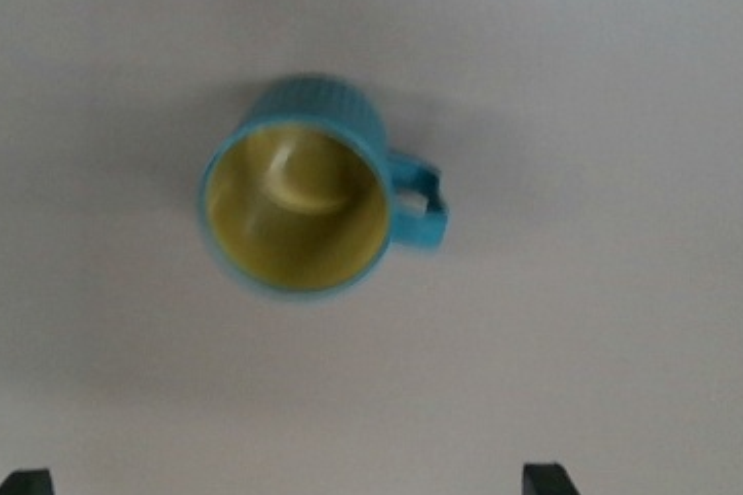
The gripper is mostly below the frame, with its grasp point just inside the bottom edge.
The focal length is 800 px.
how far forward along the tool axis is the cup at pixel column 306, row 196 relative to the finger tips Projected onto the approach axis, the distance from the fingertips to the cup at pixel column 306, row 196 comes to 26.9 cm.
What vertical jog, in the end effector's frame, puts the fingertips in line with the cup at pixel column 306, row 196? In the gripper frame, the vertical correction needed to align with the cup at pixel column 306, row 196 is 2.6 cm up.
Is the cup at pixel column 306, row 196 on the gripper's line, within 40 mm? Yep.
